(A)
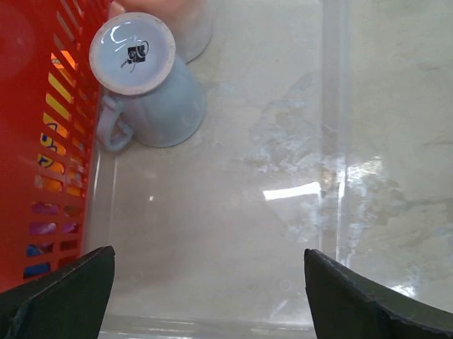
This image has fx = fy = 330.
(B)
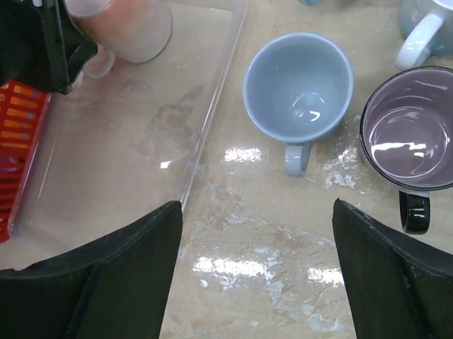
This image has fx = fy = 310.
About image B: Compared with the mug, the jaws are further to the left in the image.
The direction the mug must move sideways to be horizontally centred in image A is right.
